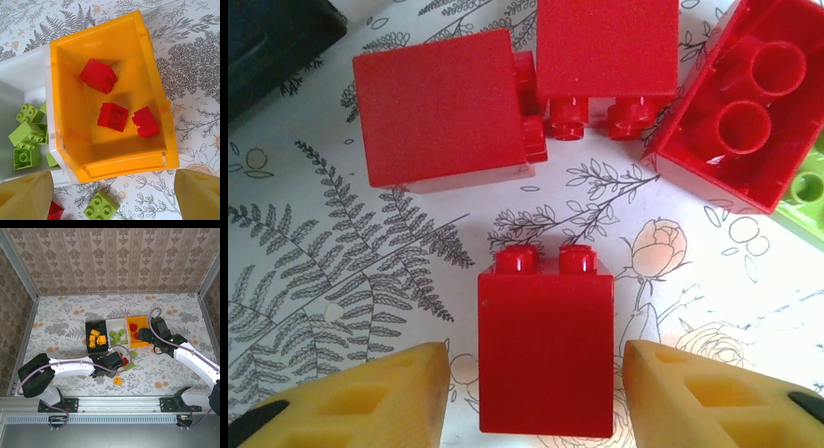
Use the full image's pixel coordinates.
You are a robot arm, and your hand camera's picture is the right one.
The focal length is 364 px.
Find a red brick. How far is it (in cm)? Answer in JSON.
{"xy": [547, 350], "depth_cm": 8.4}
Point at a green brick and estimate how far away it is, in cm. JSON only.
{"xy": [800, 192], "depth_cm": 9.7}
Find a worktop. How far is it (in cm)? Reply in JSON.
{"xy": [340, 270], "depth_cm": 12.1}
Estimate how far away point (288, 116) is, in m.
0.120
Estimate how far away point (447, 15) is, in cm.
11.5
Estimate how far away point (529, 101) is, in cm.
8.8
